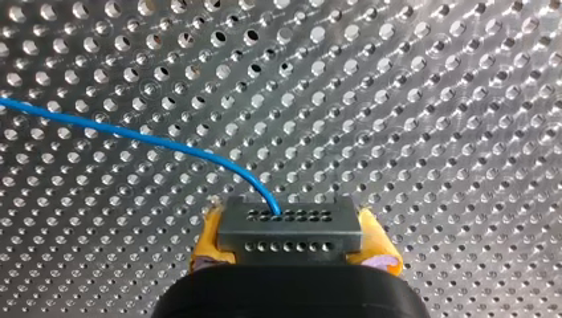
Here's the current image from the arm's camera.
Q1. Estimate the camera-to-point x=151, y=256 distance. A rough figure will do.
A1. 0.35 m.

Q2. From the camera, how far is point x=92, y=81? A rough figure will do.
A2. 0.26 m.

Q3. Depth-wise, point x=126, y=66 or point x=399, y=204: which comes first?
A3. Point x=126, y=66.

